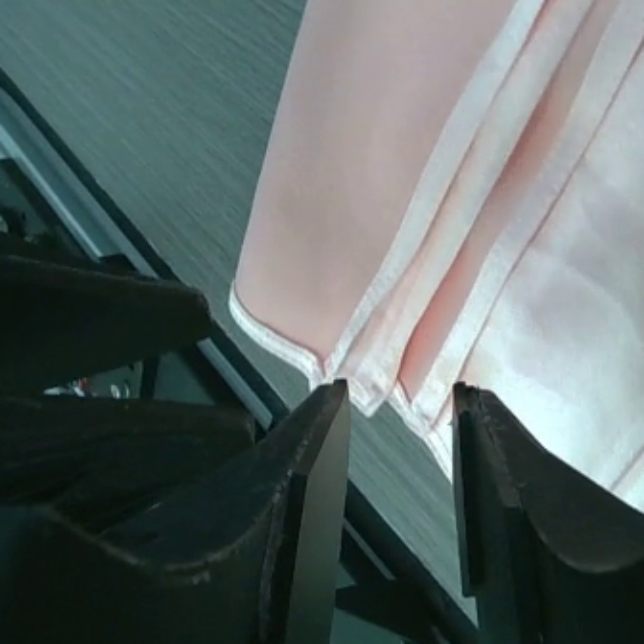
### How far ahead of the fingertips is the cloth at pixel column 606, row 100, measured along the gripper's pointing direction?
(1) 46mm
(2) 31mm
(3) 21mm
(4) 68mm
(4)

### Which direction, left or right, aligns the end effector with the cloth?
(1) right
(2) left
(1)

